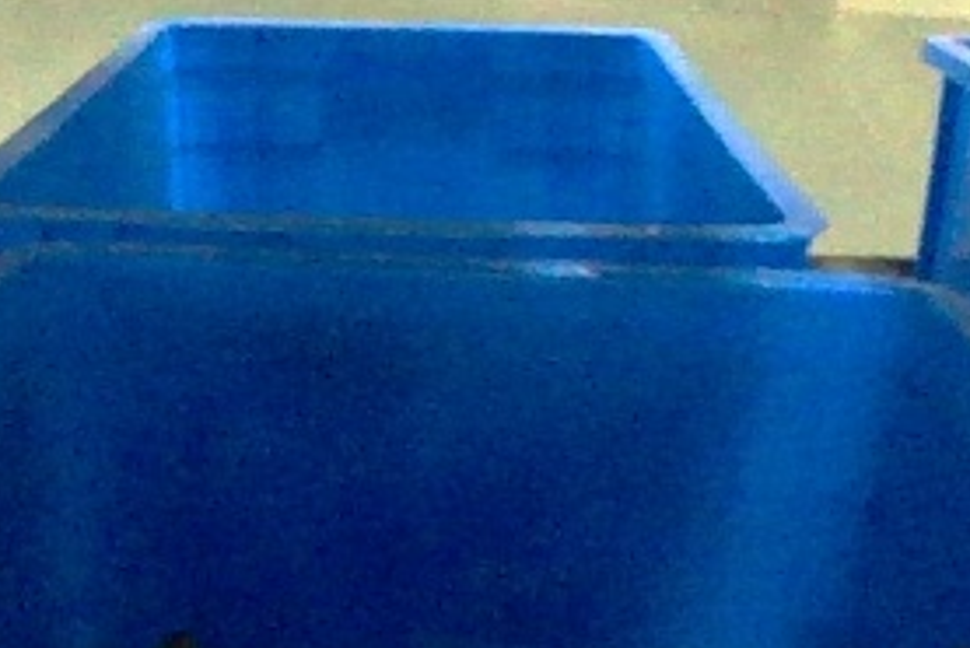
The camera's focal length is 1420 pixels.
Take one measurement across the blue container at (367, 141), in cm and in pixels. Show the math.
Real size ≈ 31.6 cm
Endpoints: (20, 135), (759, 148)
Size in the image = √((759 - 20)² + (148 - 135)²) = 739 px
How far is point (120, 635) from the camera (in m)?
0.510
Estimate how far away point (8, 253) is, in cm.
44.9
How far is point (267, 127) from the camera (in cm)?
88.3
